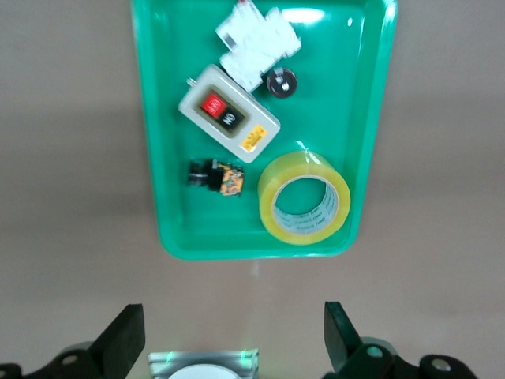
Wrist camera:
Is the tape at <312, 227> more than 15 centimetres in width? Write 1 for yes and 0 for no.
0

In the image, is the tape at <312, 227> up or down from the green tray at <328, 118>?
Down

